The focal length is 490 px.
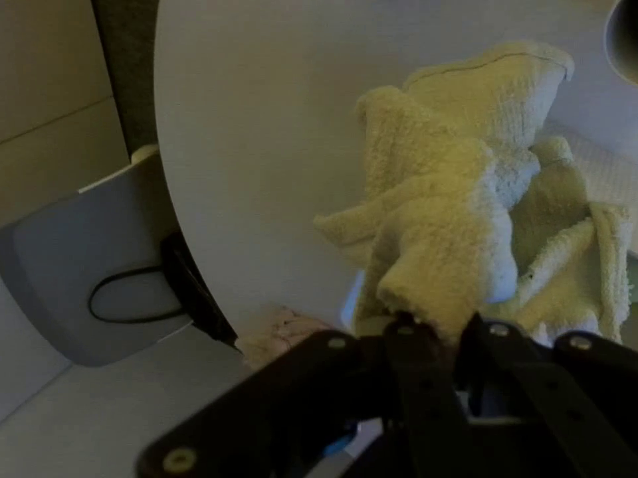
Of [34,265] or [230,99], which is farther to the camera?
[34,265]

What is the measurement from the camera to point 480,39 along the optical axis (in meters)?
0.487

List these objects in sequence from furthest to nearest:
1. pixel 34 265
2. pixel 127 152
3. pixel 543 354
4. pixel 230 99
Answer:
pixel 127 152
pixel 34 265
pixel 230 99
pixel 543 354

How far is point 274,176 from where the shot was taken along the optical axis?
2.502 ft

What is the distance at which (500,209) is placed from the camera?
0.462 feet

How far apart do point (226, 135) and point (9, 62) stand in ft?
4.252

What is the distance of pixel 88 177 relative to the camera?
2112 millimetres

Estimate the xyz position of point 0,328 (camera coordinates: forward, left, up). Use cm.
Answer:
(195.4, 124.5, -35.1)

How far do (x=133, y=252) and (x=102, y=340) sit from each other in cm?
22.4

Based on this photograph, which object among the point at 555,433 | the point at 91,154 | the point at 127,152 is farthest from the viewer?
the point at 127,152

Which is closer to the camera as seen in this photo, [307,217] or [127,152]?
[307,217]

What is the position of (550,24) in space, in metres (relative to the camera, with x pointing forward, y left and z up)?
(0.445, -0.215, 0.199)

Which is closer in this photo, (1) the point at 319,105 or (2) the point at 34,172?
(1) the point at 319,105

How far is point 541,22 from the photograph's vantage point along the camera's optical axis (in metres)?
0.448

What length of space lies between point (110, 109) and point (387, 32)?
1.849 meters

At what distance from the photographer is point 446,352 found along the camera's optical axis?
139 mm

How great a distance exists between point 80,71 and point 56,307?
114.1 centimetres

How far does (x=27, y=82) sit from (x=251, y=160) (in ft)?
4.475

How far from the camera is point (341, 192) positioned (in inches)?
27.68

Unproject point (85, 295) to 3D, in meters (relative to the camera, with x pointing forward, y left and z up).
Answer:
(1.162, 0.546, -0.133)

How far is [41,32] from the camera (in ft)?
5.559

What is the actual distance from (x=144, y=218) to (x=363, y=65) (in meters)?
0.776

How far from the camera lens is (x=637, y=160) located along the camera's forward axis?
0.468 meters
